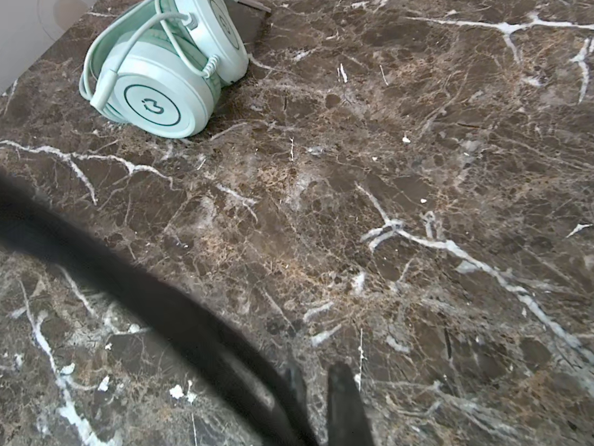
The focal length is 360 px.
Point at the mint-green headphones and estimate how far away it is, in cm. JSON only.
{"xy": [162, 62], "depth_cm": 30.7}
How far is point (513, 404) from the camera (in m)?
0.208
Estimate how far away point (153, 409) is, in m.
0.256
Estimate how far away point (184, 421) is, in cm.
24.8
